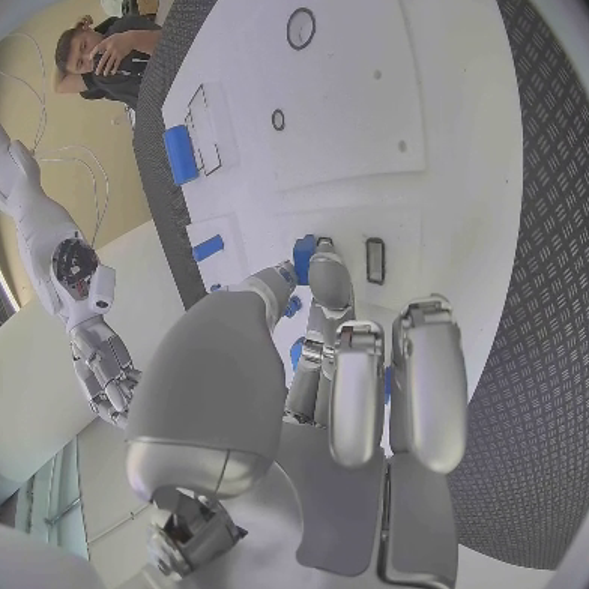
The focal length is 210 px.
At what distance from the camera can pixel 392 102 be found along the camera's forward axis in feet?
0.252

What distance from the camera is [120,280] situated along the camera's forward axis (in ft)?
3.549

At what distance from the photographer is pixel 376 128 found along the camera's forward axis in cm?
8.7

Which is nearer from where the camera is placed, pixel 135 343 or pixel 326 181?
pixel 326 181

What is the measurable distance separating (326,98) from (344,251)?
7.6 centimetres

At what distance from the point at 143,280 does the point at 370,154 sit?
1.576 meters

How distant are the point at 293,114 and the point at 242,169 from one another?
0.076m

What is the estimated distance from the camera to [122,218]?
1048mm

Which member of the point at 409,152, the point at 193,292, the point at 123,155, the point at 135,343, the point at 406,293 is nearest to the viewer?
the point at 409,152

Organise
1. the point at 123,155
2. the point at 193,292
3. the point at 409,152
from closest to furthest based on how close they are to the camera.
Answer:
1. the point at 409,152
2. the point at 193,292
3. the point at 123,155

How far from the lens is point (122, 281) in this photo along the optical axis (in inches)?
42.95

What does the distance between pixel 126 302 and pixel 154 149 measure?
1235 millimetres

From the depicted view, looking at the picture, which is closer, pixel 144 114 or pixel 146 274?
pixel 144 114

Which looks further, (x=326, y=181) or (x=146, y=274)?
(x=146, y=274)

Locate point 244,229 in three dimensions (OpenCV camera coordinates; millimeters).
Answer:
(-53, -57, 209)

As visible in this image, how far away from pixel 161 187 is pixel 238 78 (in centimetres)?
36.0

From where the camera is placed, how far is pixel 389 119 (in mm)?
81

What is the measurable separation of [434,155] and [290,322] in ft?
0.594

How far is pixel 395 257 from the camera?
0.360 ft

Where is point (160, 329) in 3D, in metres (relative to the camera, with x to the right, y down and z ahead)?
(-1.057, 0.215, 1.373)

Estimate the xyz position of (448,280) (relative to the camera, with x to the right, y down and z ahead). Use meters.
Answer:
(0.084, -0.007, 0.095)

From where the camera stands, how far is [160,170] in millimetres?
350

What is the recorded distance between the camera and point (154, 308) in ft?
4.287
